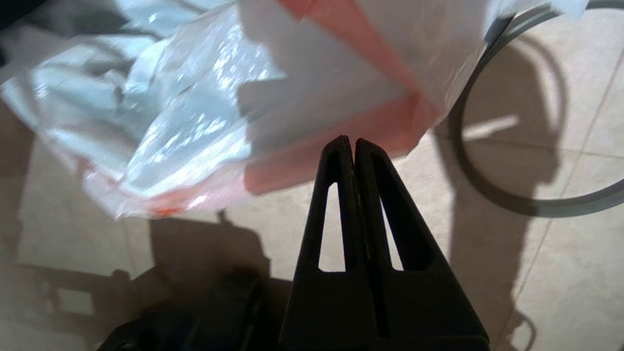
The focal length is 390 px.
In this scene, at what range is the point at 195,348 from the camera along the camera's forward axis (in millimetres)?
500

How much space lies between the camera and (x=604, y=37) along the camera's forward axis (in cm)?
36.9

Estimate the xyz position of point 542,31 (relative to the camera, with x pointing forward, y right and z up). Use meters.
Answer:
(0.376, 0.231, 0.144)

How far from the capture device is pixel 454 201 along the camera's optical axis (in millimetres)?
490

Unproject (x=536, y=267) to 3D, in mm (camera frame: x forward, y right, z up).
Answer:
(519, 305, -124)

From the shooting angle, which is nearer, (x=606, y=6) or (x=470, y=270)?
(x=606, y=6)

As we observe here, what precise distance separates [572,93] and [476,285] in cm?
29.0

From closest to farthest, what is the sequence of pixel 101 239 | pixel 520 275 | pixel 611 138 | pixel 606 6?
1. pixel 606 6
2. pixel 611 138
3. pixel 520 275
4. pixel 101 239

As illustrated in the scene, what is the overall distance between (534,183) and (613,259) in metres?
0.163

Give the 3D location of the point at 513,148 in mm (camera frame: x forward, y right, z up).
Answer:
(441, 233, 31)

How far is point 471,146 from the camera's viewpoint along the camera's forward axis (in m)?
0.449

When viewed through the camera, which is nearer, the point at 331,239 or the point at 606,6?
the point at 606,6

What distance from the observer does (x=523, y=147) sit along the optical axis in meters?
0.439

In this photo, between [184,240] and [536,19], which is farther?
[184,240]

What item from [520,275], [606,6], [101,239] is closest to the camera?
[606,6]

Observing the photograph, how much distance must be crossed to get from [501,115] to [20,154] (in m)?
0.659

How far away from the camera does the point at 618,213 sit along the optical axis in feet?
1.509

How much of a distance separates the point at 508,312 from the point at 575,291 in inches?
3.71

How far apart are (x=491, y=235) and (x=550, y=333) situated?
0.684ft

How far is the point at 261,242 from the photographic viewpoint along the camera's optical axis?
0.580 m

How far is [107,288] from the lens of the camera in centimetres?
69.8

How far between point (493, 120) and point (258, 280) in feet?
1.297

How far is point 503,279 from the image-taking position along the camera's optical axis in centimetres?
53.9
